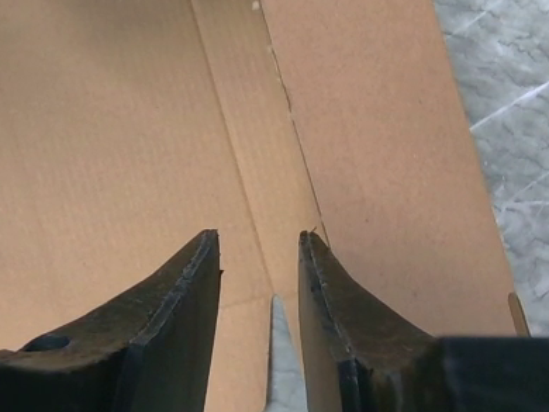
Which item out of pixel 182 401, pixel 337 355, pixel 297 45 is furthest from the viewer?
pixel 297 45

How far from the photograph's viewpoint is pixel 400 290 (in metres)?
0.144

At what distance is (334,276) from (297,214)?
0.421 feet

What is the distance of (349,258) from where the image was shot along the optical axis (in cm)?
14.2

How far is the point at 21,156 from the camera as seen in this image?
0.789 ft

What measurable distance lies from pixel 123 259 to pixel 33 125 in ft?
0.231

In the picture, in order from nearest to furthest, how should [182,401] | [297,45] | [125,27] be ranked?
[182,401] < [297,45] < [125,27]

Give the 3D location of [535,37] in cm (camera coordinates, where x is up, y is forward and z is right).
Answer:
(7.3, 23.5, 11.3)

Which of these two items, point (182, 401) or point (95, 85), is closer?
point (182, 401)

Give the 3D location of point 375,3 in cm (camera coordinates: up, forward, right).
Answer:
(5.3, 14.1, 2.6)

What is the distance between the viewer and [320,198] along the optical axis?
5.50 inches

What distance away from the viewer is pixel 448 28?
0.772 ft

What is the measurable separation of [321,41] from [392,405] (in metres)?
0.111

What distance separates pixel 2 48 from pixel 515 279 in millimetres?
245

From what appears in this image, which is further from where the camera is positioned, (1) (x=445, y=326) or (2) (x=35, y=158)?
(2) (x=35, y=158)

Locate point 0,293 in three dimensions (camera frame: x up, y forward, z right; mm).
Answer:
(-38, 243, -119)

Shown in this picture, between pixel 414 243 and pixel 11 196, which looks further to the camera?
pixel 11 196

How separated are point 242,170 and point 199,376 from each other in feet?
0.442

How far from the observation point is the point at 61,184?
0.789 ft

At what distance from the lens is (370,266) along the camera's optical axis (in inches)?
5.61

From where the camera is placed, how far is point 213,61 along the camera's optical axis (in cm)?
23.7

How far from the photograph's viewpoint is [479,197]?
145mm

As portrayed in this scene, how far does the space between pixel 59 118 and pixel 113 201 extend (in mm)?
43
